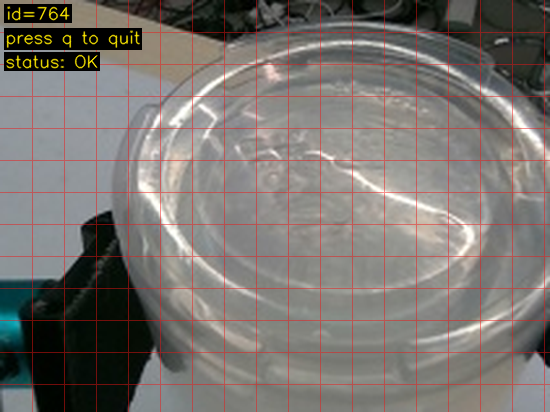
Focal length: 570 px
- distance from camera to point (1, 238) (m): 0.285
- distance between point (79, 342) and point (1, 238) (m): 0.242
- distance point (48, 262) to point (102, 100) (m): 0.119
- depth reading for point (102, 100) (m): 0.349
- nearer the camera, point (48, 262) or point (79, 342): point (79, 342)
